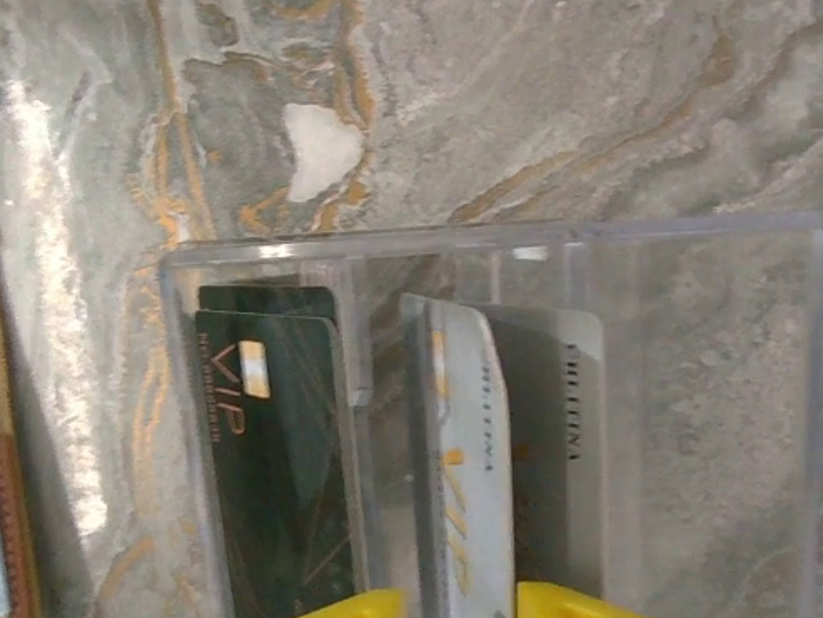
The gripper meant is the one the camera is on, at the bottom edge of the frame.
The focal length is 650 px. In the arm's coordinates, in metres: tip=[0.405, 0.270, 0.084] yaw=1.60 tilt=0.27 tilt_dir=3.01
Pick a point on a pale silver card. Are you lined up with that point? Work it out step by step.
Pale silver card: pixel (473, 443)
Spot straight below the gripper: (454, 582)
Error right in the picture ≈ 0.003 m
Error up in the picture ≈ 0.024 m
Picture right, in the arm's axes = (cos(yaw), sin(yaw)) = (cos(1.60), sin(1.60)) = (-0.029, 1.000)
Picture up, in the arm's axes = (-sin(yaw), cos(yaw)) = (-1.000, -0.029)
Move = error right * picture right + error up * picture up = 0.003 * (-0.029, 1.000) + 0.024 * (-1.000, -0.029) = (-0.024, 0.002) m
Goal = tip + move = (0.405, 0.270) + (-0.024, 0.002) = (0.381, 0.272) m
Length of the move = sqrt((-0.024)^2 + 0.002^2) = 0.024 m
Lined up (within 0.02 m)? 0.024 >= 0.02, so no
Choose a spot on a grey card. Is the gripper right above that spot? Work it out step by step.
Grey card: pixel (556, 443)
Spot straight below the gripper: (454, 582)
Error right in the picture ≈ 0.014 m
Error up in the picture ≈ 0.024 m
Picture right, in the arm's axes = (cos(yaw), sin(yaw)) = (cos(1.60), sin(1.60)) = (-0.029, 1.000)
Picture up, in the arm's axes = (-sin(yaw), cos(yaw)) = (-1.000, -0.029)
Move = error right * picture right + error up * picture up = 0.014 * (-0.029, 1.000) + 0.024 * (-1.000, -0.029) = (-0.024, 0.013) m
Goal = tip + move = (0.405, 0.270) + (-0.024, 0.013) = (0.381, 0.283) m
Length of the move = sqrt((-0.024)^2 + 0.013^2) = 0.027 m
Lined up (within 0.02 m)? 0.027 >= 0.02, so no
